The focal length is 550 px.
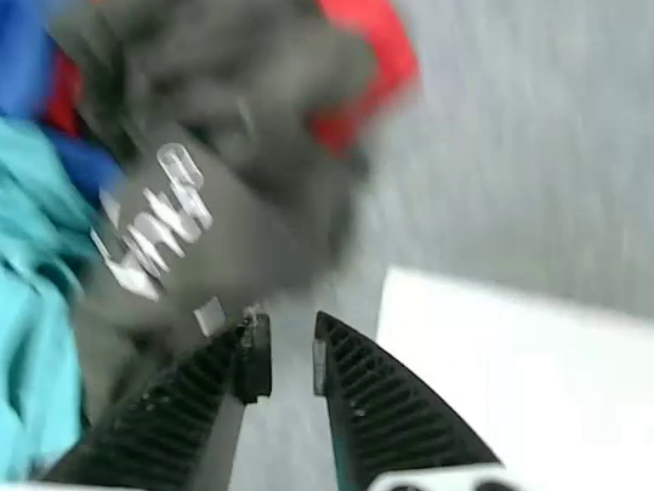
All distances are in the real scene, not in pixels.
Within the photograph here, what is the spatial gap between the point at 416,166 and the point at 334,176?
70 mm

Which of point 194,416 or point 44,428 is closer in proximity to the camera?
point 194,416

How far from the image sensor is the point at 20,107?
232 millimetres

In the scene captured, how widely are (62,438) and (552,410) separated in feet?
0.846

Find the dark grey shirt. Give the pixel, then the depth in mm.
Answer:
(226, 121), 247 mm

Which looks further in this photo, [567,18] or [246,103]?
[567,18]

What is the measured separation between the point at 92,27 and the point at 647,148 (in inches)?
12.17

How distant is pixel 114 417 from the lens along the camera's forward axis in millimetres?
93

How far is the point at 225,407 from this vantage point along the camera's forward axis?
10.1 centimetres

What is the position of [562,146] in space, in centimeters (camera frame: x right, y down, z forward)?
(13.7, -5.8, 32.9)

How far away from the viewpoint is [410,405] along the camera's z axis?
0.325 feet

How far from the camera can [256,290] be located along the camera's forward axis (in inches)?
9.37

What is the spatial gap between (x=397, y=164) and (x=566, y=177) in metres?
0.098

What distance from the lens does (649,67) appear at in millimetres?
341

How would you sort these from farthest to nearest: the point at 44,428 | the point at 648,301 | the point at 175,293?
the point at 648,301, the point at 44,428, the point at 175,293

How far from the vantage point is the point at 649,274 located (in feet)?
1.064

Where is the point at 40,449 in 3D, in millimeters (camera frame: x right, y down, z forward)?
(-147, 104, 280)

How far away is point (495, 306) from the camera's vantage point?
0.312m
